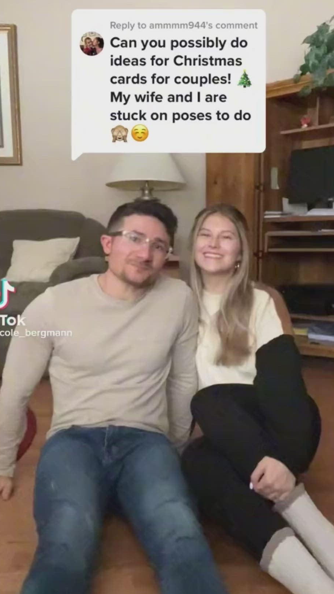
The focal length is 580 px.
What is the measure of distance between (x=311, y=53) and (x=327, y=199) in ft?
1.95

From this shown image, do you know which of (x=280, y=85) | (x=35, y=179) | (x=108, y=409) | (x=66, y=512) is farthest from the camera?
(x=35, y=179)

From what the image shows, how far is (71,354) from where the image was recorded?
3.51 ft

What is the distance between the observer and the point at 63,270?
7.07ft

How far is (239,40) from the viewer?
112cm

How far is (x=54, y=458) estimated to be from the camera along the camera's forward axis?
100cm

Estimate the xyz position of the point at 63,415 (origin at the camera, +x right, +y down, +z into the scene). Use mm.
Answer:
(-194, 223, 1097)

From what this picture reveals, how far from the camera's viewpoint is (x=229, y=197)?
268 centimetres

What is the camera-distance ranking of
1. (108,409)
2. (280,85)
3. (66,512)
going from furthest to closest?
(280,85)
(108,409)
(66,512)

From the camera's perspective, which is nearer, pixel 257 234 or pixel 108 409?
pixel 108 409

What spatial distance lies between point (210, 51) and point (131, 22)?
162 mm

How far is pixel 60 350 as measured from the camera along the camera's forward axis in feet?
3.54

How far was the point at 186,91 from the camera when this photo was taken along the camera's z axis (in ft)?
3.61

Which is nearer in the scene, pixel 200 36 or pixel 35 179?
pixel 200 36

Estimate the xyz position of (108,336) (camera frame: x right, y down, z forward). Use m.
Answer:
(-0.11, 0.07, 1.07)

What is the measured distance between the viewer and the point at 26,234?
8.82 ft

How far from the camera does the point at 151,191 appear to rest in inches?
107

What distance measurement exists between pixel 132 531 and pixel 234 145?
2.64ft

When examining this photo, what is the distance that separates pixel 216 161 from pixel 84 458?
6.44ft

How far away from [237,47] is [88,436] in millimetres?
782

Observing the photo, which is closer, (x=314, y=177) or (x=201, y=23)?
(x=201, y=23)

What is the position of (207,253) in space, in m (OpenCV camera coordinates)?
(0.08, -0.09, 1.19)

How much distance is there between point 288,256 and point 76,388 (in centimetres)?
190
